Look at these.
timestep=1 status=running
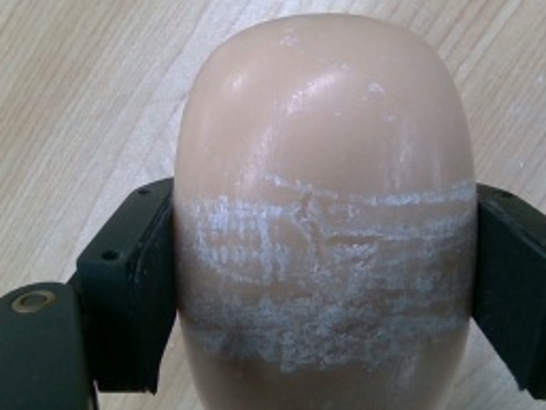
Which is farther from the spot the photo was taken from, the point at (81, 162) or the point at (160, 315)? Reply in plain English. Between the point at (81, 162) and the point at (160, 315), the more distant from the lens is the point at (81, 162).
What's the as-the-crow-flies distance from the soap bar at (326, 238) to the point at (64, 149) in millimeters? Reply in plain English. The estimated distance from the point at (64, 149) to the soap bar at (326, 238) is 115 millimetres.
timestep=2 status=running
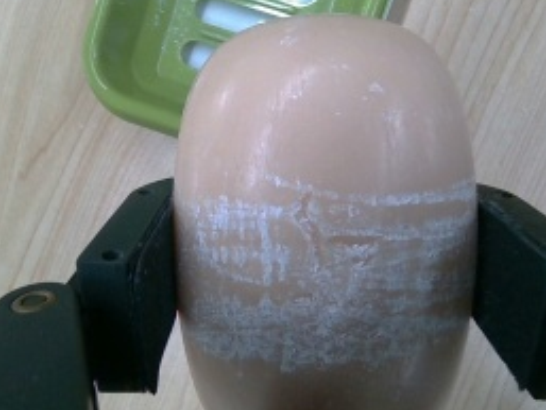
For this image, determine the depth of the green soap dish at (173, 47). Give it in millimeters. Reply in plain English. The z-distance from the camera to the green soap dish at (173, 47) is 174 millimetres.
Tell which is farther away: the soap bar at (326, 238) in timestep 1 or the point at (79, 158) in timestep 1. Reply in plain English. Comparing the soap bar at (326, 238) in timestep 1 with the point at (79, 158) in timestep 1, the object at greater depth is the point at (79, 158) in timestep 1.
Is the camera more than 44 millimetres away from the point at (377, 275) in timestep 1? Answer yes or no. yes
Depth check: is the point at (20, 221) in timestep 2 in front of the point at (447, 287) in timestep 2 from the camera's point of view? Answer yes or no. no
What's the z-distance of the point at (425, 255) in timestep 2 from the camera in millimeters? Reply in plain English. The camera is separated from the point at (425, 255) in timestep 2 by 69 millimetres.
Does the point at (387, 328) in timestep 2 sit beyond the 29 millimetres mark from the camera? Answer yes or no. yes
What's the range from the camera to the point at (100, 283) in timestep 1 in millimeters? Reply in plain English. The point at (100, 283) in timestep 1 sits 65 millimetres from the camera.
